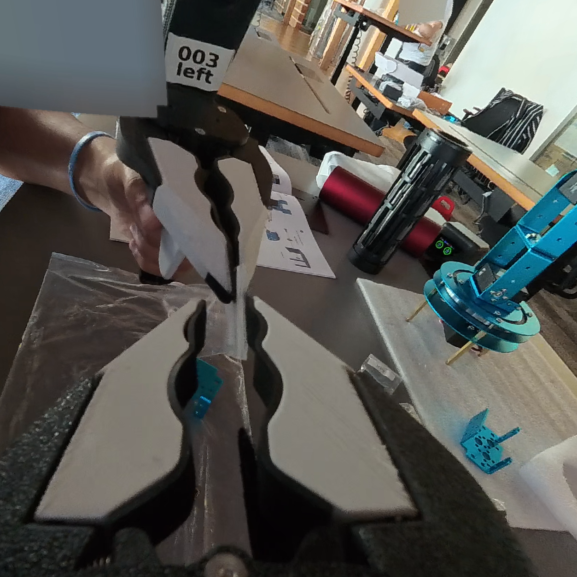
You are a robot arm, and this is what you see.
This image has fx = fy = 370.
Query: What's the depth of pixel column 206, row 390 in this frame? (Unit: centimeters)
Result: ~25.6 cm
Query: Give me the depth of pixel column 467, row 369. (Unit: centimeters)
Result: ~46.9 cm
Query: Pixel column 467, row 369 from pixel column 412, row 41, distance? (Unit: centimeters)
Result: ~427.7 cm
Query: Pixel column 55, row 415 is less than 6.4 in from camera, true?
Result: yes
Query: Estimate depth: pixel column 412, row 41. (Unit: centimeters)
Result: ~397.7 cm
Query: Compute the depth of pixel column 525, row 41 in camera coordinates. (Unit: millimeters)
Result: ~5840 mm
